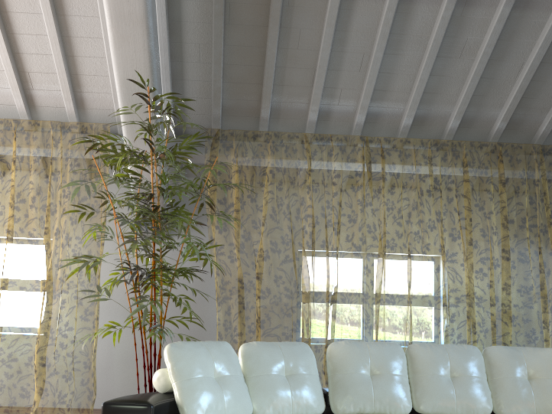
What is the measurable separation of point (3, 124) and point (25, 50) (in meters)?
8.68

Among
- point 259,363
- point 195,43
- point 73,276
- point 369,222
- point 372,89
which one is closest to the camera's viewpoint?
point 259,363

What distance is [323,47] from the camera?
540 centimetres

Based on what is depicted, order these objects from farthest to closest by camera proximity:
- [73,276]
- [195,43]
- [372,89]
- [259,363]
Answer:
[73,276] → [372,89] → [195,43] → [259,363]

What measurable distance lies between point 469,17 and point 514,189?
21.9 feet

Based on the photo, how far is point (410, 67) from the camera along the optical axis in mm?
5669

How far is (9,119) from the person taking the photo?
44.0ft

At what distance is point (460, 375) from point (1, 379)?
1083 cm

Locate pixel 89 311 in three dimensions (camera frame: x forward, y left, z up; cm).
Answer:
(1271, 354, -198)

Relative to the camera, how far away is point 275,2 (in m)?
5.04

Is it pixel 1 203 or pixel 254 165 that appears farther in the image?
pixel 1 203

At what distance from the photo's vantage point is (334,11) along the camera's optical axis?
5.12 metres

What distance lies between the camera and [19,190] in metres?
13.4

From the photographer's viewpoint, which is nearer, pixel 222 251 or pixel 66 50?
pixel 66 50

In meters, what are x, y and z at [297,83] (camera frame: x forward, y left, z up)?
(5.80, -0.18, 1.05)

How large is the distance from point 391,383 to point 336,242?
7.78 m

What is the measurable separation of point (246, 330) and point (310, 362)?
8032 mm

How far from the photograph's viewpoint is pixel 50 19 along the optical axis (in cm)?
514

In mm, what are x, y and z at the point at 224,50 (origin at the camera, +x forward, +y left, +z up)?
(5486, 418, 1264)

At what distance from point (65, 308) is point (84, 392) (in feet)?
5.27

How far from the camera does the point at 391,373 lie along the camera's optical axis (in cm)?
393

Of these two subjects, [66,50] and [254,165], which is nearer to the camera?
[66,50]

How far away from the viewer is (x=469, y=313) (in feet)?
47.4
